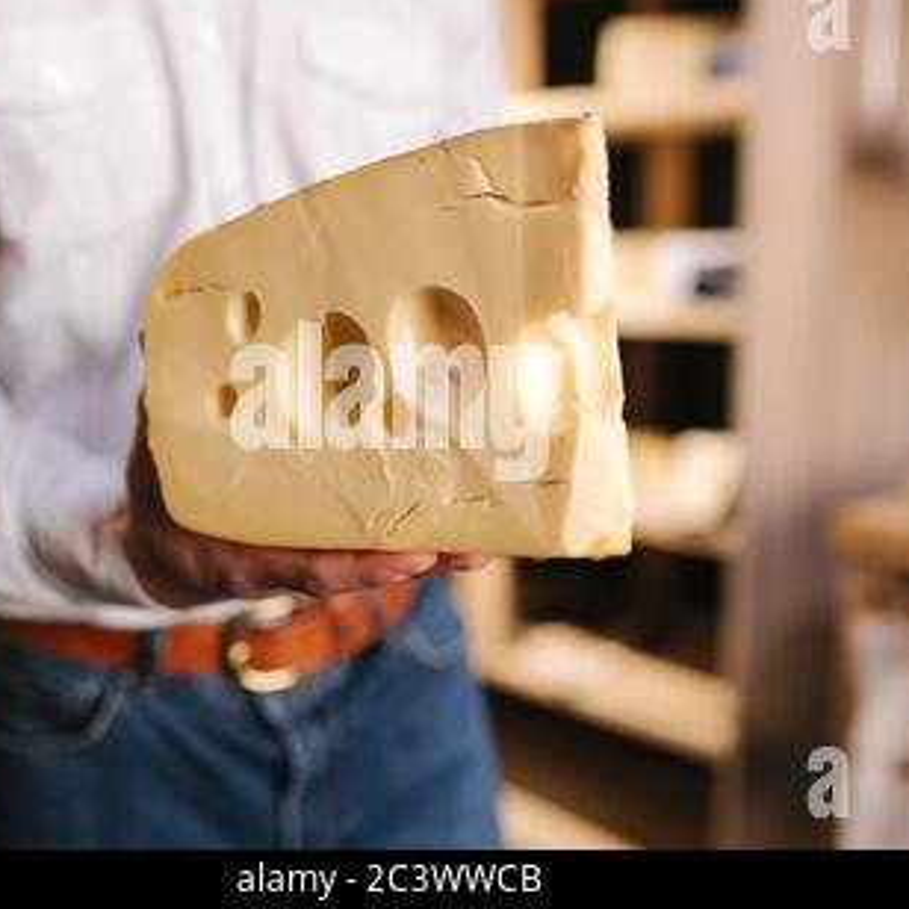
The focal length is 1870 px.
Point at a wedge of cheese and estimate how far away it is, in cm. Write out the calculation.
Position in the image: (405, 308)
Edges: (151, 432), (612, 296)
Size in pixels = √((612 − 151)² + (432 − 296)²) = 481 px
True size ≈ 22.7 cm
Depth = focal length × true size / size in pixels = 1870 × 22.7 / 481 = 88.3 cm
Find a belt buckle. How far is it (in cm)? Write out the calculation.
Position in the image: (243, 650)
Edges: (255, 692), (267, 597)
Size in pixels = √((267 − 255)² + (692 − 597)²) = 96 px
True size ≈ 6.5 cm
Depth = focal length × true size / size in pixels = 1870 × 6.5 / 96 = 126.6 cm
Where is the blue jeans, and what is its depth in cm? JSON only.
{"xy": [237, 748], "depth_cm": 128.5}
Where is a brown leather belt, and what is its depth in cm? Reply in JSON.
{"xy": [231, 641], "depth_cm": 126.2}
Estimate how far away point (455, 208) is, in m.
0.868
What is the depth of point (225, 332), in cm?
93.3
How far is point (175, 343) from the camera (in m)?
0.948
